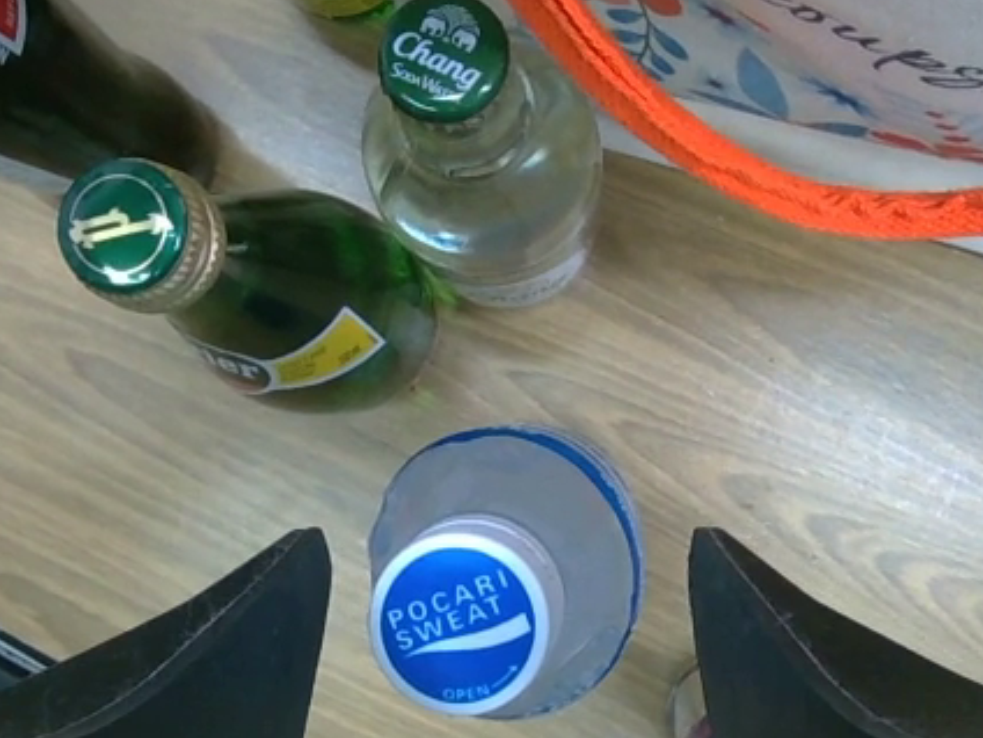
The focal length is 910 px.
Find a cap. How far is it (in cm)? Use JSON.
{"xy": [446, 49], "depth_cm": 18.1}
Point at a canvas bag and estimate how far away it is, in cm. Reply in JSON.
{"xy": [940, 31], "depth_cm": 16.2}
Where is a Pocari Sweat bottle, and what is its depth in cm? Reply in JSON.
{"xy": [506, 553], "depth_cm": 14.4}
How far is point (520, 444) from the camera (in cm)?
19.0
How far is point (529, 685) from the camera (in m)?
0.147
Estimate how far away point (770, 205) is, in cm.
22.2
